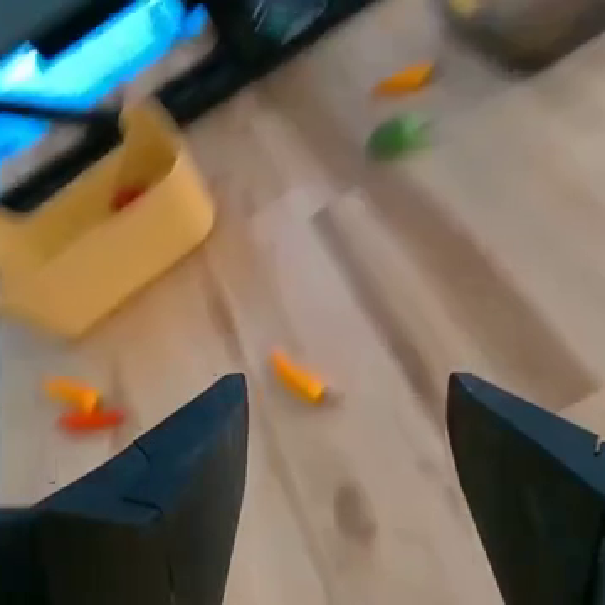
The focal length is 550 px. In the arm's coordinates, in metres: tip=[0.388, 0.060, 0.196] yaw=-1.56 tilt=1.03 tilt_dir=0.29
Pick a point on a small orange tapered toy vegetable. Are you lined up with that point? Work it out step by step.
Small orange tapered toy vegetable: at (299, 378)
Spot straight below the gripper: (508, 568)
Offset right in the image ≈ -0.105 m
Offset up in the image ≈ 0.116 m
Image right, in the arm's axes = (cos(yaw), sin(yaw)) = (cos(-1.56), sin(-1.56)) = (0.011, -1.000)
Image up, in the arm's axes = (-sin(yaw), cos(yaw)) = (1.000, 0.011)
Move = offset right * image right + offset up * image up = -0.105 * (0.011, -1.000) + 0.116 * (1.000, 0.011) = (0.115, 0.106) m
Goal = tip + move = (0.388, 0.060) + (0.115, 0.106) = (0.503, 0.166) m
Distance to move = sqrt(0.115^2 + 0.106^2) = 0.156 m
Lined up (within 0.02 m)? 0.156 >= 0.02, so no
